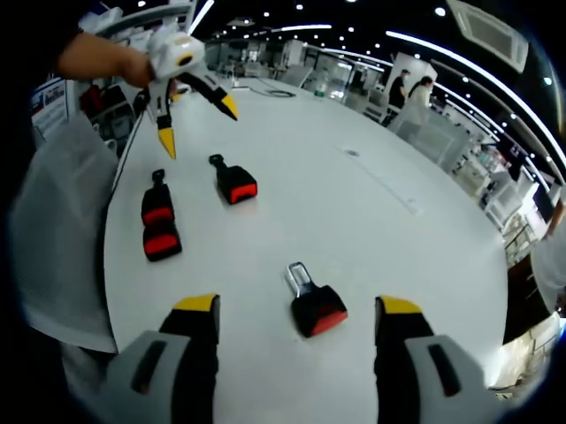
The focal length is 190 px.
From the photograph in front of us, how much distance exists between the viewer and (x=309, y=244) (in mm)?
263

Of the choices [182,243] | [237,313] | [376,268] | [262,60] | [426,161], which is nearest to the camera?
[237,313]

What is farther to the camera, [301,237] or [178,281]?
[301,237]

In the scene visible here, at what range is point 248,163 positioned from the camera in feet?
1.21

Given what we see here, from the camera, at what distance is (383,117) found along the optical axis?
2.41 m

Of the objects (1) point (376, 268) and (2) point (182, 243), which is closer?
(2) point (182, 243)

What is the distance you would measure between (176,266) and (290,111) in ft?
2.35

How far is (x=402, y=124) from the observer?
0.82 metres

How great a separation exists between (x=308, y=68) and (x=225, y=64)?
4.23 meters

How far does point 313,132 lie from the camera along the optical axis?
1.838 feet

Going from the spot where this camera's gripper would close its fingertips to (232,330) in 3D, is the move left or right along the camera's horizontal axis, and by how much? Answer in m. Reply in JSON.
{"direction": "left", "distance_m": 0.064}

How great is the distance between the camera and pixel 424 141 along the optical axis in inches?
29.19

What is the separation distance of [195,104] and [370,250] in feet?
2.75

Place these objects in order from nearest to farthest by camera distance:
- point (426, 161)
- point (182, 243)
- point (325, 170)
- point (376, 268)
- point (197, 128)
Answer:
point (182, 243) → point (376, 268) → point (325, 170) → point (197, 128) → point (426, 161)

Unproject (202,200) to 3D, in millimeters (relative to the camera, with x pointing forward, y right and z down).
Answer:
(279, -138, -25)

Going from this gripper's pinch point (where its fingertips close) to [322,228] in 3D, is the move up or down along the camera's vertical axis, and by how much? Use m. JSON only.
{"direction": "up", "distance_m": 0.042}

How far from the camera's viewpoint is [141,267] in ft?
0.59

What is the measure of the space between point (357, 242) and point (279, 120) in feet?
1.64

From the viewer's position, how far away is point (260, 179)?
1.112 feet

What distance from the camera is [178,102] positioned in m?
0.65

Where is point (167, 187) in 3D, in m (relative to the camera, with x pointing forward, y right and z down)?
(0.254, -0.195, -0.045)

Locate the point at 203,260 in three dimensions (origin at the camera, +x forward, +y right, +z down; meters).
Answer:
(0.213, -0.106, 0.056)

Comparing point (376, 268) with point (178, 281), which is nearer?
point (178, 281)

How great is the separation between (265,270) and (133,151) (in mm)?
465

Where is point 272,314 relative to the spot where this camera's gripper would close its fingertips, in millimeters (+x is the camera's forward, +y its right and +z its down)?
(62, -22, 49)

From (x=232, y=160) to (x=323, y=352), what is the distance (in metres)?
0.37

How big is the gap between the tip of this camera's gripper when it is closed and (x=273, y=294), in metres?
0.09
